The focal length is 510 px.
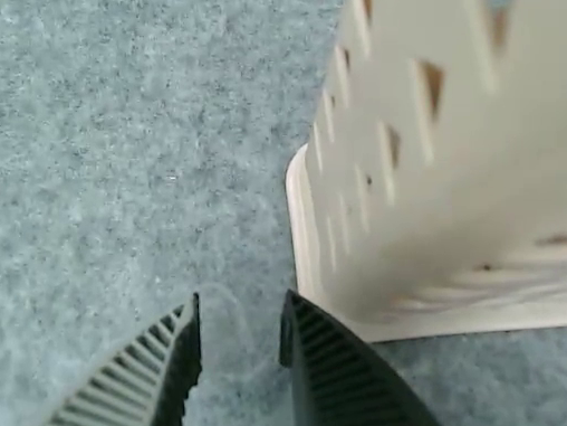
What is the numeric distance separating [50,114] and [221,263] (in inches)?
3.02

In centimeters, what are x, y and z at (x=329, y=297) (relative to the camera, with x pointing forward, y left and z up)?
(13.6, -1.2, -2.3)

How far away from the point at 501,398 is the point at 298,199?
0.086 meters

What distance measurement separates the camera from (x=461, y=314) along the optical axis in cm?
15.7

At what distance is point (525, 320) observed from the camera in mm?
162

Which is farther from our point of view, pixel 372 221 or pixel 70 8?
pixel 70 8

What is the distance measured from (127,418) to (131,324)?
0.224ft

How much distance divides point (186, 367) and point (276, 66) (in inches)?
4.32

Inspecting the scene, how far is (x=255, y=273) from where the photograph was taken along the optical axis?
0.157 metres

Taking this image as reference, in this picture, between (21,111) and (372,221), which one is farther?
(21,111)

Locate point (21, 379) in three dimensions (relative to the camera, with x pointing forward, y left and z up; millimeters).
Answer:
(143, 76, -49)

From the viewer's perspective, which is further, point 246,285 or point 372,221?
point 246,285

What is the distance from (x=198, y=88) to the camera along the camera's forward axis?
0.565ft

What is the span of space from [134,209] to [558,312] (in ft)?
0.445

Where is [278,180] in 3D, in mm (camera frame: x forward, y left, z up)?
(166, 2, 11)

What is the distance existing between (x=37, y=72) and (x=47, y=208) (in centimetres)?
4.9

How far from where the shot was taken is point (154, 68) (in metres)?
0.173

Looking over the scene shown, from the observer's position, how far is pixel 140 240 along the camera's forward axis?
0.156 m

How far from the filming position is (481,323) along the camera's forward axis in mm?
160

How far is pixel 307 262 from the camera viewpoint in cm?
15.5

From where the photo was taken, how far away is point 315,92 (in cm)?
17.5
